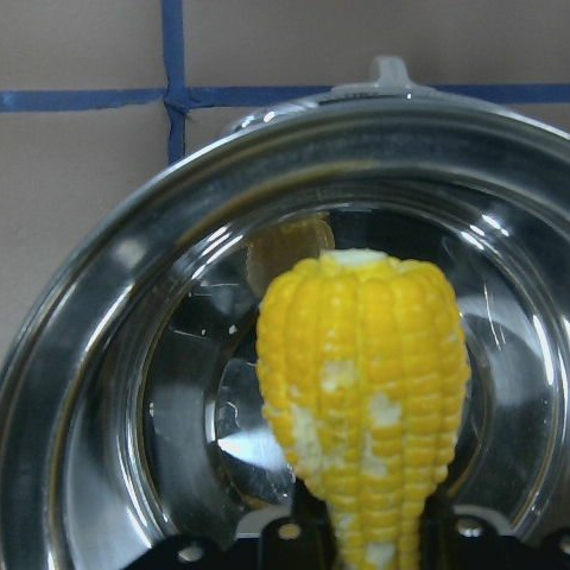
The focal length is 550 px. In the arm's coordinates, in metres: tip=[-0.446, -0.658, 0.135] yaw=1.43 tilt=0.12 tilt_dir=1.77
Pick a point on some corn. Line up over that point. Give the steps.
Corn: at (361, 367)
Going straight down, the gripper lands at: (361, 484)
Gap right in the image ≈ -0.006 m
Gap up in the image ≈ 0.043 m
Image right, in the arm's axes = (cos(yaw), sin(yaw)) = (cos(1.43), sin(1.43)) = (0.140, 0.990)
Image up, in the arm's axes = (-sin(yaw), cos(yaw)) = (-0.990, 0.140)
Move = gap right * image right + gap up * image up = -0.006 * (0.140, 0.990) + 0.043 * (-0.990, 0.140) = (-0.043, 0.000) m
Goal = tip + move = (-0.446, -0.658) + (-0.043, 0.000) = (-0.489, -0.658) m
Length of the move = sqrt((-0.043)^2 + 0.000^2) = 0.043 m
Lined up before moving (within 0.02 m)? 0.043 >= 0.02, so no
